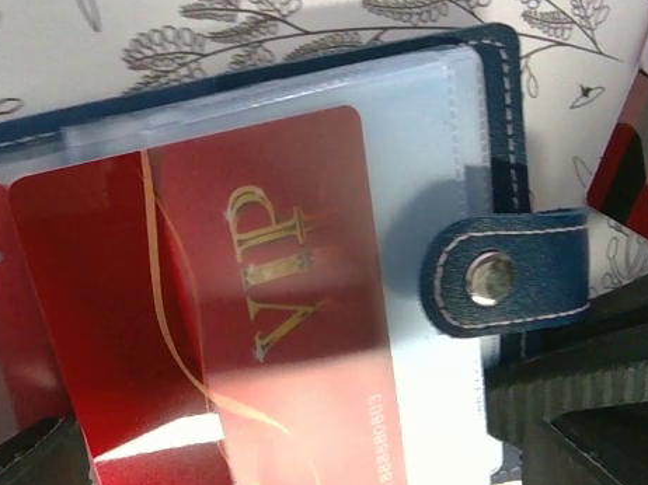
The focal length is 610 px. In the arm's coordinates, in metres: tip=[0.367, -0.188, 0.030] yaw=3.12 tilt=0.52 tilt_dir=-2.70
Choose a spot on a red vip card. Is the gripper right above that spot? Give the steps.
Red vip card: at (260, 247)
Where the gripper would land: (278, 418)
Gap right in the image ~ -0.003 m
Gap up in the image ~ 0.031 m
Image right, in the arm's axes = (cos(yaw), sin(yaw)) = (cos(3.12), sin(3.12)) = (-1.000, 0.022)
Image up, in the arm's axes = (-sin(yaw), cos(yaw)) = (-0.022, -1.000)
Move = gap right * image right + gap up * image up = -0.003 * (-1.000, 0.022) + 0.031 * (-0.022, -1.000) = (0.002, -0.031) m
Target = tip + move = (0.367, -0.188) + (0.002, -0.031) = (0.369, -0.219) m
Distance to move = sqrt(0.002**2 + (-0.031)**2) = 0.031 m
Lined up (within 0.02 m)? 0.031 >= 0.02, so no
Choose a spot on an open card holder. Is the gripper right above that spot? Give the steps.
Open card holder: at (505, 93)
Where the gripper would land: (278, 418)
Gap right in the image ~ 0.048 m
Gap up in the image ~ 0.054 m
Image right, in the arm's axes = (cos(yaw), sin(yaw)) = (cos(3.12), sin(3.12)) = (-1.000, 0.022)
Image up, in the arm's axes = (-sin(yaw), cos(yaw)) = (-0.022, -1.000)
Move = gap right * image right + gap up * image up = 0.048 * (-1.000, 0.022) + 0.054 * (-0.022, -1.000) = (-0.049, -0.053) m
Target = tip + move = (0.367, -0.188) + (-0.049, -0.053) = (0.318, -0.241) m
Distance to move = sqrt((-0.049)**2 + (-0.053)**2) = 0.072 m
Lined up (within 0.02 m)? 0.072 >= 0.02, so no
